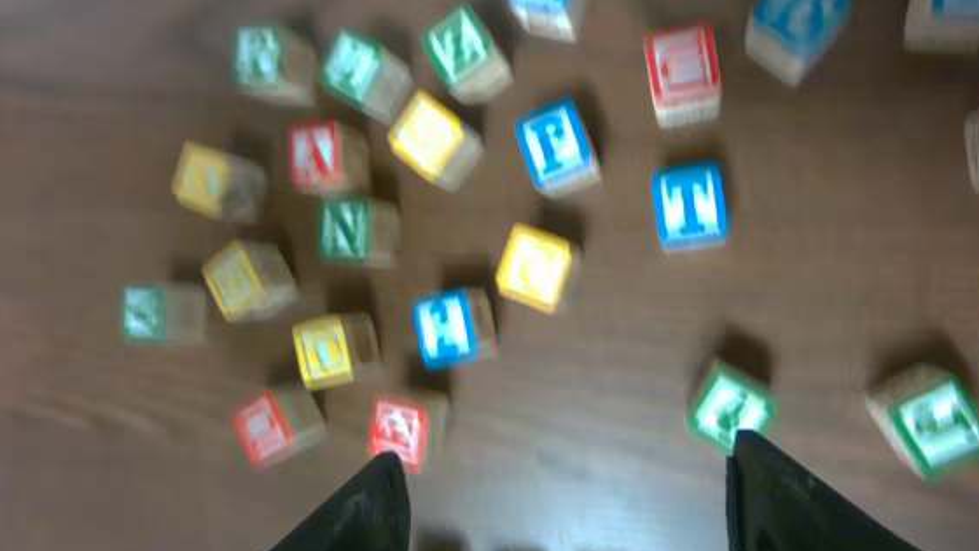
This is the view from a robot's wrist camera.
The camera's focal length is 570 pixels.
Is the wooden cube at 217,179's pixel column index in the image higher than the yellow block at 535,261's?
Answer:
no
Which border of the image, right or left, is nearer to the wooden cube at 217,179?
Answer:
left
